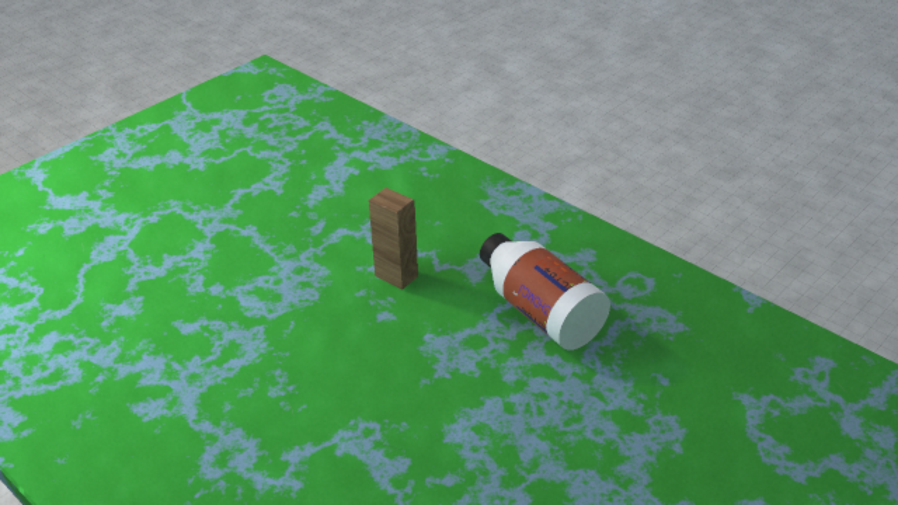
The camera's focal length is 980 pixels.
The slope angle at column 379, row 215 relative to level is 90 deg.
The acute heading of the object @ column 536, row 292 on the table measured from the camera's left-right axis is 54 deg.
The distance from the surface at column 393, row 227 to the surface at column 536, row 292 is 132 millimetres.
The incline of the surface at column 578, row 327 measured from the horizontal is 90 deg.
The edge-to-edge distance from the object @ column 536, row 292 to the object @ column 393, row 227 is 54 millimetres.
